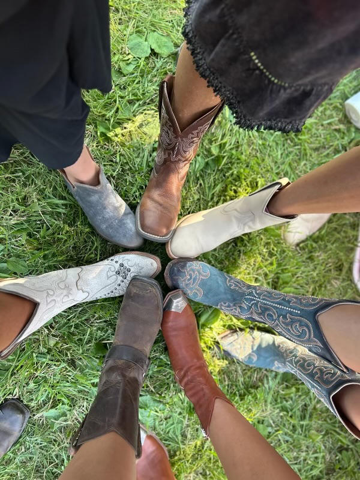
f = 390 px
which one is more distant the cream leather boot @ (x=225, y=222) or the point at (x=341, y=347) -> the cream leather boot @ (x=225, y=222)
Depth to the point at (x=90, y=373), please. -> 0.750 m
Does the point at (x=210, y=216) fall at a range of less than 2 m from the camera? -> yep
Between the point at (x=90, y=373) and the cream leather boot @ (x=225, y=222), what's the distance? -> 0.383 m
